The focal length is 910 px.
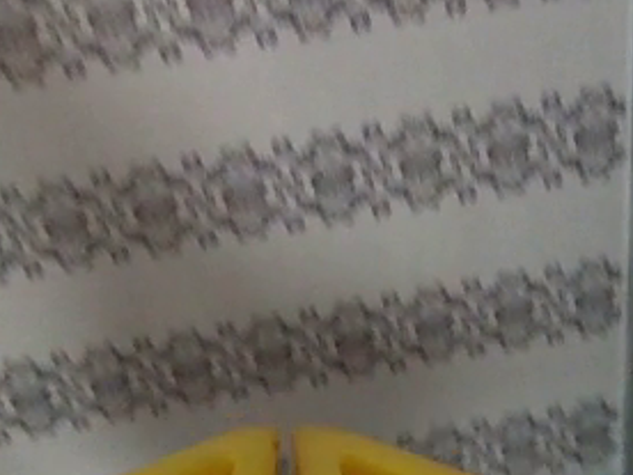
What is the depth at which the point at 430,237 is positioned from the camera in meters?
0.636

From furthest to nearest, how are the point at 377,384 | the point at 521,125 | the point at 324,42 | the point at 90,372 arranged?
the point at 377,384, the point at 90,372, the point at 521,125, the point at 324,42

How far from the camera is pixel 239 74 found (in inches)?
21.86

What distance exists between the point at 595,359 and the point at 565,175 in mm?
165

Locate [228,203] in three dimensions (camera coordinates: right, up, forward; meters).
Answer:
(-0.059, 0.024, 0.600)

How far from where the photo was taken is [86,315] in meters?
0.628

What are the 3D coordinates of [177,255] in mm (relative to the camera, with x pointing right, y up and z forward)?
(-95, -12, 615)

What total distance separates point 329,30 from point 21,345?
306 mm

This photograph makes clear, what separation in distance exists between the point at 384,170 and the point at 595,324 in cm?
21.5

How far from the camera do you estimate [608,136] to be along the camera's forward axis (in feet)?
2.011

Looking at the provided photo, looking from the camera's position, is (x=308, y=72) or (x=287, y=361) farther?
(x=287, y=361)

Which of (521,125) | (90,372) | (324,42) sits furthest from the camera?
(90,372)

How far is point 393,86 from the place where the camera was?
57.3 cm

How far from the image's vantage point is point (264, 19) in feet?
1.770

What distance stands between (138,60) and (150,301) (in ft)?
0.578

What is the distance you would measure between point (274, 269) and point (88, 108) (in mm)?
171

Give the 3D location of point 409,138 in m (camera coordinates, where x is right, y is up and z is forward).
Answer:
(0.060, 0.065, 0.594)

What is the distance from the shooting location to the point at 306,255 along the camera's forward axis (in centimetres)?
62.9

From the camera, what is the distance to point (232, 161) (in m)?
0.585

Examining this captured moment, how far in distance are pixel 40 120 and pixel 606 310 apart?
42.9cm

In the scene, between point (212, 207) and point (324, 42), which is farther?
point (212, 207)

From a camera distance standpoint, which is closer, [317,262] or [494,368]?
[317,262]

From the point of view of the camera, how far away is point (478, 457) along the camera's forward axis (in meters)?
0.746
